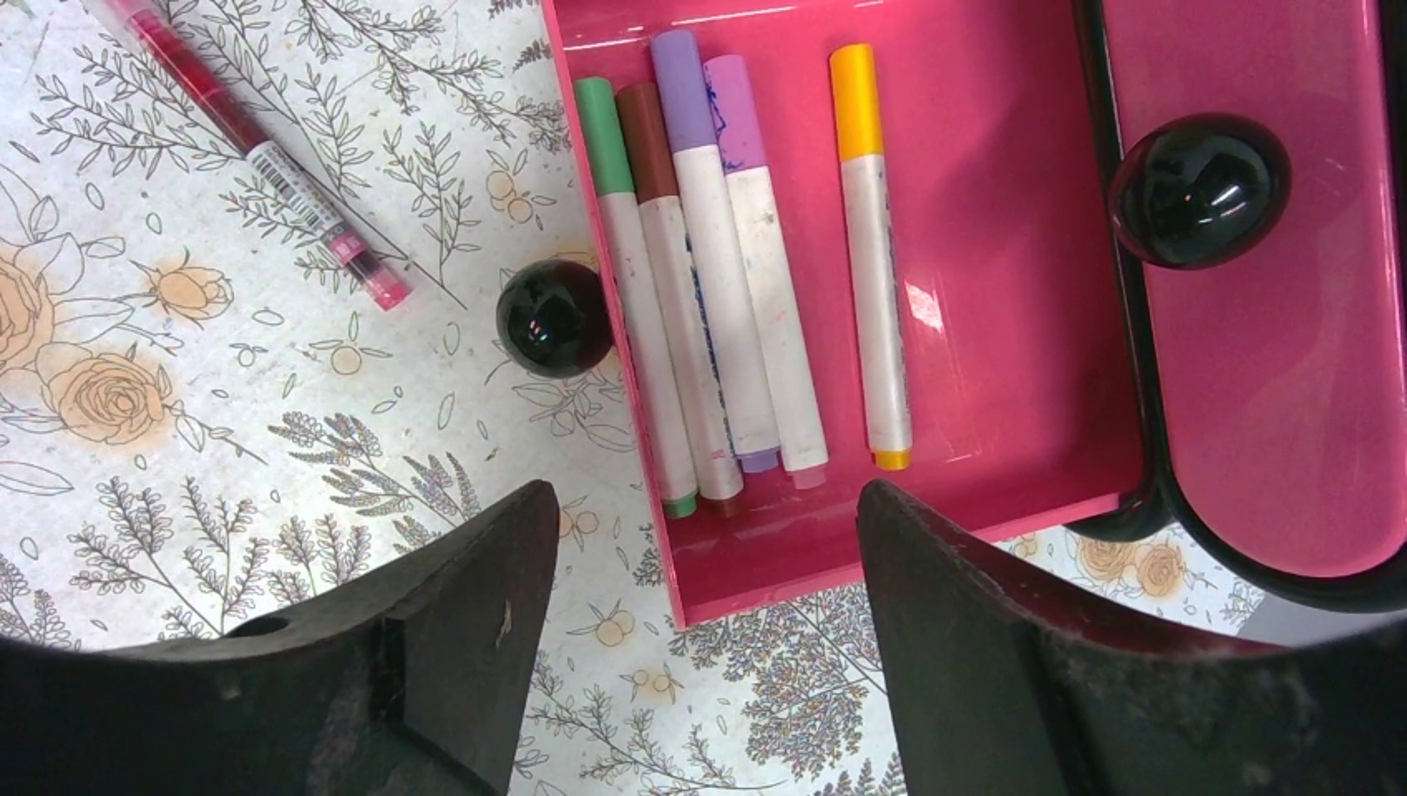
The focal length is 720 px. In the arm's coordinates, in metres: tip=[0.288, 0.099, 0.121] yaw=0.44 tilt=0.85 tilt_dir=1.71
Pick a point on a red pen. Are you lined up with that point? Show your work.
Red pen: at (148, 37)
Where the gripper would land if lowered straight down: (604, 435)
Error right in the picture ≈ -0.131 m
Error up in the picture ≈ 0.119 m
Picture right, in the arm's axes = (cos(yaw), sin(yaw)) = (cos(0.44), sin(0.44)) = (0.905, 0.426)
Picture up, in the arm's axes = (-sin(yaw), cos(yaw)) = (-0.426, 0.905)
Move = error right · picture right + error up · picture up = -0.131 · (0.905, 0.426) + 0.119 · (-0.426, 0.905) = (-0.169, 0.052) m
New position = tip + move = (0.288, 0.099) + (-0.169, 0.052) = (0.119, 0.151) m
Length of the move = √((-0.169)² + 0.052²) = 0.177 m
Lined up (within 0.02 m)? 0.177 ≥ 0.02, so no
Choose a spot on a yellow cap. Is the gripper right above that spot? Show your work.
Yellow cap: at (851, 58)
Where the gripper would land if lowered straight down: (604, 435)
Error right in the picture ≈ 0.056 m
Error up in the picture ≈ 0.110 m
Picture right, in the arm's axes = (cos(yaw), sin(yaw)) = (cos(0.44), sin(0.44)) = (0.905, 0.426)
Picture up, in the arm's axes = (-sin(yaw), cos(yaw)) = (-0.426, 0.905)
Move = error right · picture right + error up · picture up = 0.056 · (0.905, 0.426) + 0.110 · (-0.426, 0.905) = (0.004, 0.123) m
New position = tip + move = (0.288, 0.099) + (0.004, 0.123) = (0.292, 0.222) m
Length of the move = √(0.004² + 0.123²) = 0.123 m
Lined up (within 0.02 m)? 0.123 ≥ 0.02, so no
